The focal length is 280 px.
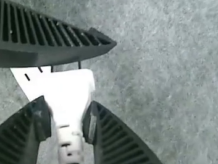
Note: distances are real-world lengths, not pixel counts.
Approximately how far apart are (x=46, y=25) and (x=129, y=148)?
55 millimetres

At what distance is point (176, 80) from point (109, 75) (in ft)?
0.22

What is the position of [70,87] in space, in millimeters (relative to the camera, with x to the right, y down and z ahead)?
(-17, 2, 119)

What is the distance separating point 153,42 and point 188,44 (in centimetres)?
3.7

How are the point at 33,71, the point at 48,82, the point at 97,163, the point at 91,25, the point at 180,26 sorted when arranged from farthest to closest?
the point at 180,26
the point at 91,25
the point at 33,71
the point at 48,82
the point at 97,163

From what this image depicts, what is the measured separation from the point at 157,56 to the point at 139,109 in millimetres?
54

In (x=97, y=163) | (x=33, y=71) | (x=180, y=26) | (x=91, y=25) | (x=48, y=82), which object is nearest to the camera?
(x=97, y=163)

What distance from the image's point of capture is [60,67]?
0.24 metres

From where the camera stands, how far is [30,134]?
0.10 m

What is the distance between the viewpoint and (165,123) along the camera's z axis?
0.28 meters

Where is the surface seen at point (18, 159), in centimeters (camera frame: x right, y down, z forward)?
(-3.0, 2.5, 9.1)

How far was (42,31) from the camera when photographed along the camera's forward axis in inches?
4.11

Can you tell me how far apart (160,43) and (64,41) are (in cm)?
17.4

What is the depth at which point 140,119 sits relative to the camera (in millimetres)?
275

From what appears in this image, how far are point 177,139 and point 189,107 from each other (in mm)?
34

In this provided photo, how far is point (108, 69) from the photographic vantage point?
0.26m

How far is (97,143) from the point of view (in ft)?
0.34

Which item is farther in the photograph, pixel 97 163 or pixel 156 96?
pixel 156 96

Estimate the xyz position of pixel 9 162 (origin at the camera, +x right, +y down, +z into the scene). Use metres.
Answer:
(-0.032, 0.026, 0.088)

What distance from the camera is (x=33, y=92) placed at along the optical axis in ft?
0.73

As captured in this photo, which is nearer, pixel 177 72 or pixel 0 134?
pixel 0 134

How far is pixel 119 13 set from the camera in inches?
9.96

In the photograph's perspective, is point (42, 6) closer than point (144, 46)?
Yes
